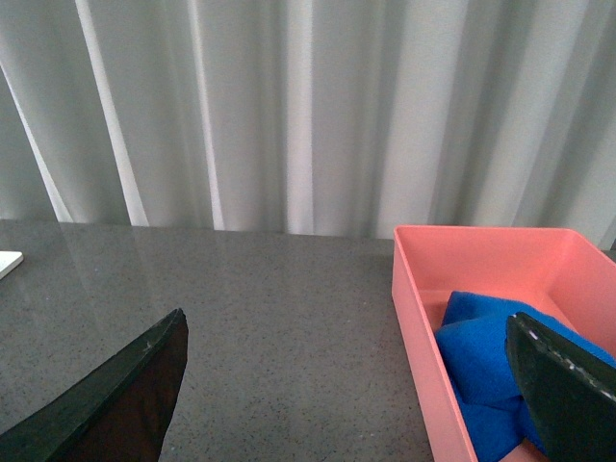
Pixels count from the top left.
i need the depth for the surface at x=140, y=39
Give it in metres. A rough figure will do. 0.56 m.
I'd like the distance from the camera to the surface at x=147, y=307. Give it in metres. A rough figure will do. 0.52 m.
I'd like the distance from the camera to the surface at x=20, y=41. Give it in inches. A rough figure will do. 22 in.
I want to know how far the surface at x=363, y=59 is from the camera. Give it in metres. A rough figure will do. 0.56 m.
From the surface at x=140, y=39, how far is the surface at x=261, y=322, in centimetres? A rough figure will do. 45 cm.
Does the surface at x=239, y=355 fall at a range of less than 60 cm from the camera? Yes.
